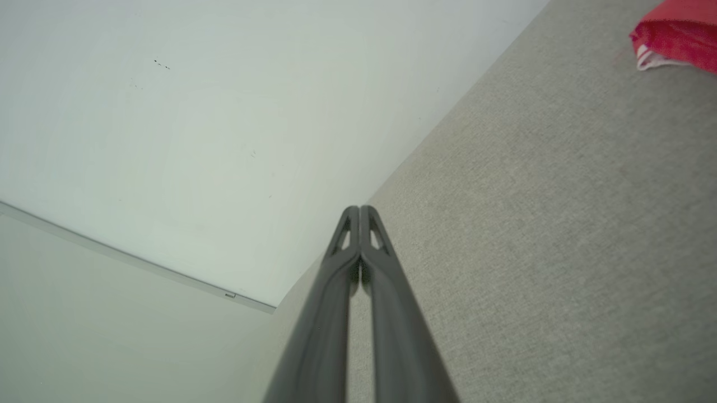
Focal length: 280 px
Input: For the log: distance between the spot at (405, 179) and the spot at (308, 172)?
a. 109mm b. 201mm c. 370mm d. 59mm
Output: c. 370mm
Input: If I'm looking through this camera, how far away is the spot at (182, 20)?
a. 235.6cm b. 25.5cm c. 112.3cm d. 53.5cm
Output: d. 53.5cm
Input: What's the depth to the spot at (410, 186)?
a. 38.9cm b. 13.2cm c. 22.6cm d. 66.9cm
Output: a. 38.9cm
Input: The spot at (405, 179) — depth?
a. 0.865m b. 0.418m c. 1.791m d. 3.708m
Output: b. 0.418m
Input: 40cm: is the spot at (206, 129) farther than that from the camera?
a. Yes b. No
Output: a. Yes
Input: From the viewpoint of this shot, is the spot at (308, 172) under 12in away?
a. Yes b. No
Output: b. No
